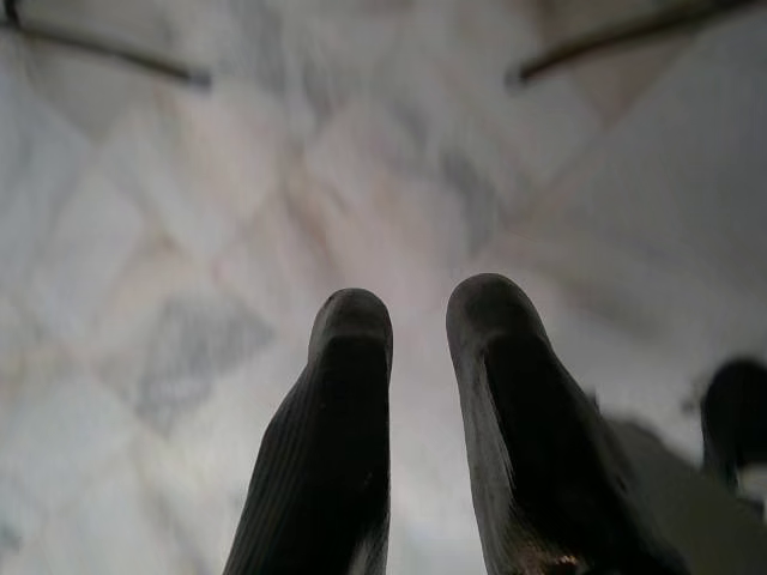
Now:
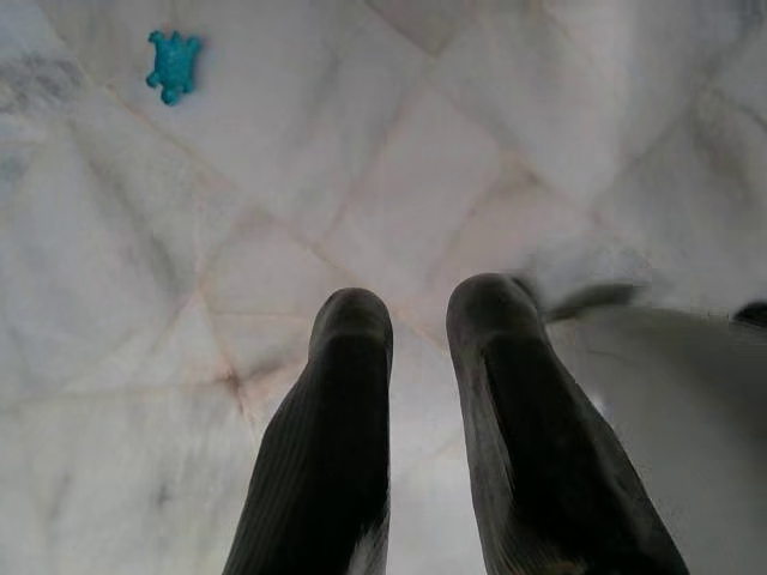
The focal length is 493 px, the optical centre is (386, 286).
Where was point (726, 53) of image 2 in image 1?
out of view
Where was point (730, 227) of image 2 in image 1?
out of view
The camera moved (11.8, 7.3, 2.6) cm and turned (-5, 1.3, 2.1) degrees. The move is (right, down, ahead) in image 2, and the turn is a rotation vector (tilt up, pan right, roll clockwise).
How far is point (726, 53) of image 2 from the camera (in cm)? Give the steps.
Same point in image 1: out of view, so can't triangulate
Depth by eye ≈ 56.7 cm
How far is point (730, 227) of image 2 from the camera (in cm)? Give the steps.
Same point in image 1: out of view, so can't triangulate
Depth by eye ≈ 58.5 cm
